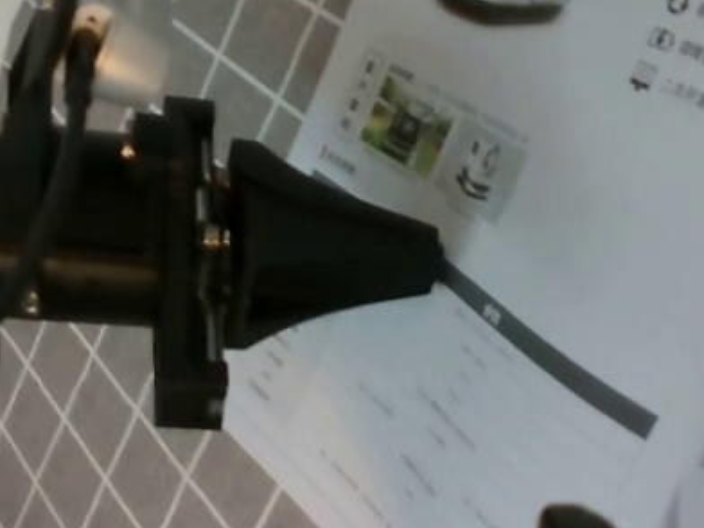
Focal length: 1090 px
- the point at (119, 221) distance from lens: 31.8 centimetres
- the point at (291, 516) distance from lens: 41.5 centimetres
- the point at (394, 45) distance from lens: 41.7 centimetres
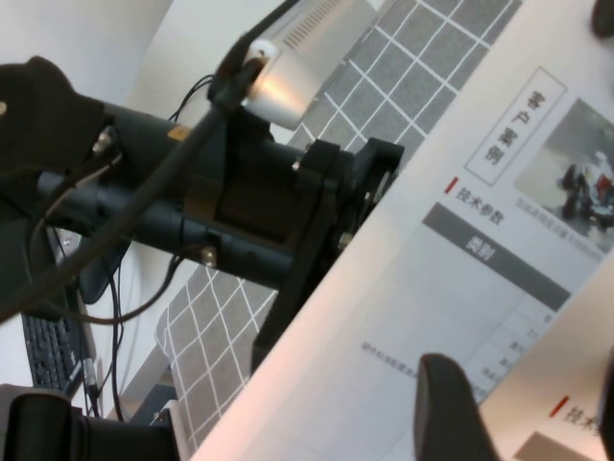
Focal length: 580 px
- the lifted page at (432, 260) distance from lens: 15.3 centimetres
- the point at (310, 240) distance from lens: 22.3 centimetres
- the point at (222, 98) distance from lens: 17.7 centimetres
